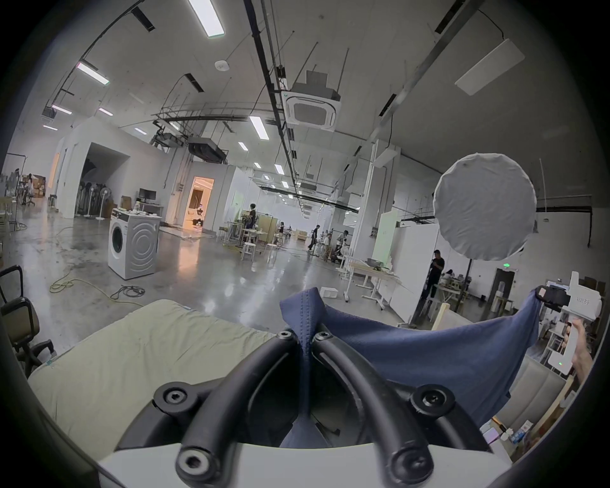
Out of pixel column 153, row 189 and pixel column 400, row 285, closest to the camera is pixel column 400, row 285.
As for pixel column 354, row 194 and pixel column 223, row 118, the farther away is pixel column 354, row 194.
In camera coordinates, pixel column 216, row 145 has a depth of 5.7 m.
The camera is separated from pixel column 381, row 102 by 3.7 m.
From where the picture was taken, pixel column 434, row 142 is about 4.3 m away.
